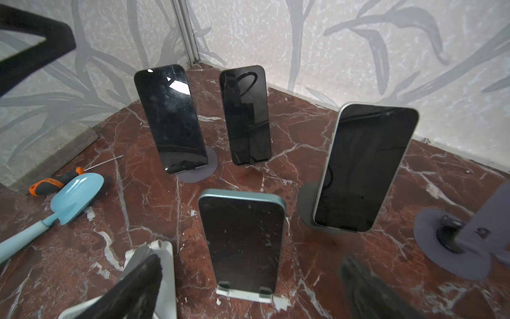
Query: Seen from my wrist camera, is the black phone at (170, 118) above or below my line, and how far, in metres?
Result: up: 0.019
Query: Would you say the black phone at (170, 118) is left or right of the gripper?
Result: left
Query: Determine if the end effector, advanced 0.09 meters along its pointing direction, would still be short of the black phone at (170, 118). (yes/no)
Result: Yes.
Query: If the jaws kept going straight ahead, would they pass within 0.03 meters of the teal-edged phone at (242, 240)? (yes/no)
Result: No.
